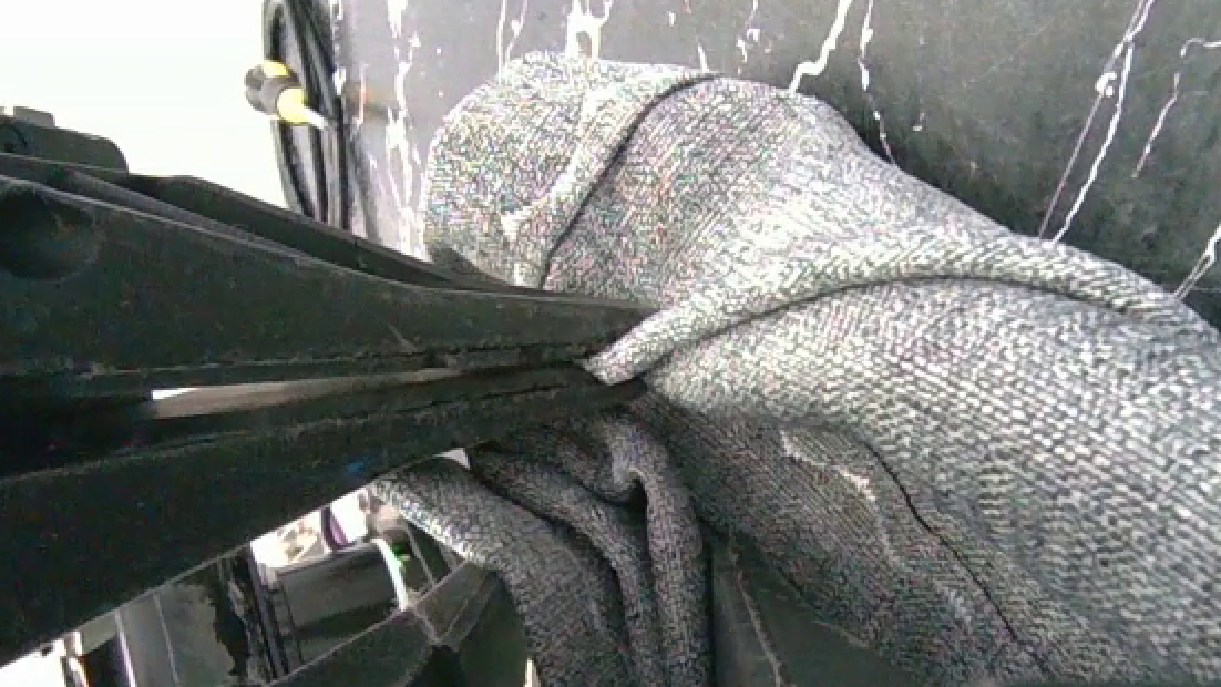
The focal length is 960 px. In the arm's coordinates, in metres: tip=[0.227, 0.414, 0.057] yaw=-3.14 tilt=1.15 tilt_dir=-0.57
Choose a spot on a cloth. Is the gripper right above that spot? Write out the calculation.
Cloth: pixel (1044, 495)
Where the gripper would land: (818, 500)
Gap right in the picture ≈ 0.067 m
Gap up in the picture ≈ 0.033 m
Picture right, in the arm's axes = (cos(yaw), sin(yaw)) = (cos(-3.14), sin(-3.14)) = (-1.000, -0.002)
Picture up, in the arm's axes = (-sin(yaw), cos(yaw)) = (0.002, -1.000)
Move = gap right · picture right + gap up · picture up = 0.067 · (-1.000, -0.002) + 0.033 · (0.002, -1.000) = (-0.067, -0.033) m
Goal = tip + move = (0.227, 0.414) + (-0.067, -0.033) = (0.160, 0.381) m
Length of the move = √((-0.067)² + (-0.033)²) = 0.075 m
Lined up (within 0.02 m)? 0.075 ≥ 0.02, so no
